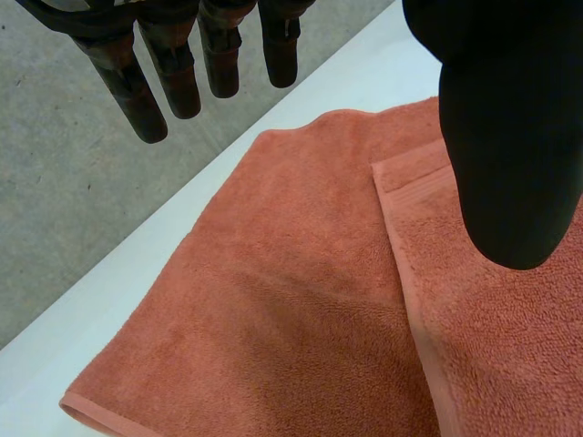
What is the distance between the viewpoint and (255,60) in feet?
2.22

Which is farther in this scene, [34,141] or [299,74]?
[299,74]

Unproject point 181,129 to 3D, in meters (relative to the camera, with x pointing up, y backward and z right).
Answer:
(0.161, -0.625, -0.194)

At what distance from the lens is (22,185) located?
0.51 metres

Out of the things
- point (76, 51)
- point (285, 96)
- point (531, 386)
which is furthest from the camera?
point (285, 96)

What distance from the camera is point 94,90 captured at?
20.91 inches

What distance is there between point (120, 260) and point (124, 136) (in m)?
0.20

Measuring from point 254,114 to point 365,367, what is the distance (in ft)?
1.90

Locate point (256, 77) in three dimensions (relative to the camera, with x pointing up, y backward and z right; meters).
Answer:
(0.277, -0.686, -0.069)

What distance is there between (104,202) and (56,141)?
0.367 feet

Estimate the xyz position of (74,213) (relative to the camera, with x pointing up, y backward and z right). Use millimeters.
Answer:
(13, -558, -343)

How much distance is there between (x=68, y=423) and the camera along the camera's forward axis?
0.32 metres

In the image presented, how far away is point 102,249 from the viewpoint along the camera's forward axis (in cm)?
59.0

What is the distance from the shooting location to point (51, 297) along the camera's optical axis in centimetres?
56.5

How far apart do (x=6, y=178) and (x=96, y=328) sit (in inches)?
10.44

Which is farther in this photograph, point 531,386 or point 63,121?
point 63,121

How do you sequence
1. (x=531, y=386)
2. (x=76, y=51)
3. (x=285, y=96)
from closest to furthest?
(x=531, y=386) < (x=76, y=51) < (x=285, y=96)

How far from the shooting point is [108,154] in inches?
22.24

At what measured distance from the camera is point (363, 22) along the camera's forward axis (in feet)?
2.60

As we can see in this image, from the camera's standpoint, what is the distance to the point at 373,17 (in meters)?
0.80

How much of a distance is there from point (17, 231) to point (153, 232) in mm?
192

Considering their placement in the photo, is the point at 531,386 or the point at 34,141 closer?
the point at 531,386

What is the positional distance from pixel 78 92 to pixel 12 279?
298 millimetres
